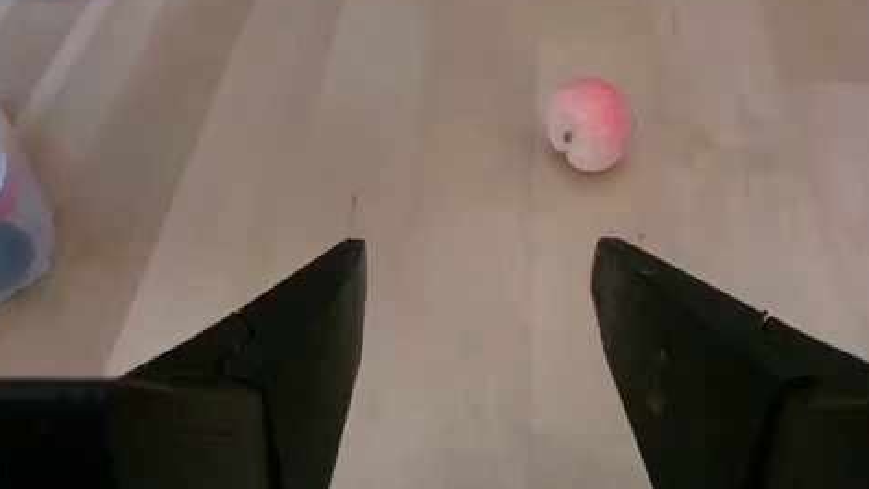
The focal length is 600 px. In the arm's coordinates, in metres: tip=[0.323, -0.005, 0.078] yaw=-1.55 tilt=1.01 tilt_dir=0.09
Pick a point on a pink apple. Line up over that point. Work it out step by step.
Pink apple: pixel (591, 124)
Going straight down, the gripper lands at: (497, 404)
Offset right in the picture ≈ 0.038 m
Offset up in the picture ≈ 0.083 m
Picture right, in the arm's axes = (cos(yaw), sin(yaw)) = (cos(-1.55), sin(-1.55)) = (0.021, -1.000)
Picture up, in the arm's axes = (-sin(yaw), cos(yaw)) = (1.000, 0.021)
Move = offset right * picture right + offset up * picture up = 0.038 * (0.021, -1.000) + 0.083 * (1.000, 0.021) = (0.084, -0.036) m
Target = tip + move = (0.323, -0.005) + (0.084, -0.036) = (0.407, -0.041) m
Length of the move = sqrt(0.084^2 + (-0.036)^2) = 0.091 m
Lined up already (within 0.02 m)? 0.091 >= 0.02, so no
